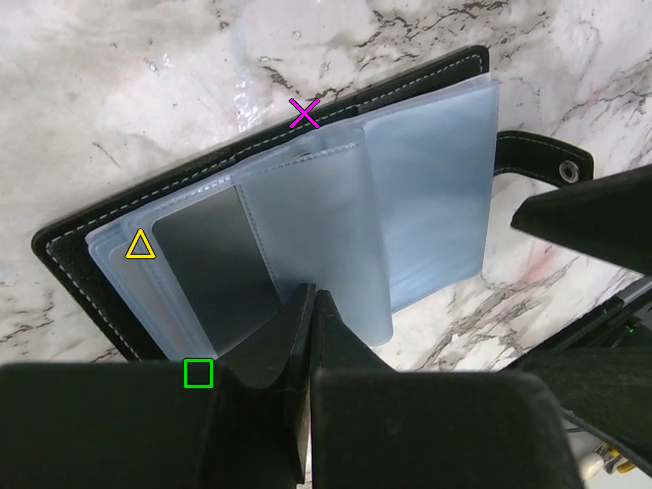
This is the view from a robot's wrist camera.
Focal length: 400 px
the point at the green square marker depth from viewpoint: 3 centimeters
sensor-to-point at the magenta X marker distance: 13 centimeters
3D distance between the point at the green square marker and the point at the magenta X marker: 11 centimeters
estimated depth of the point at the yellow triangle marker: 11 centimeters
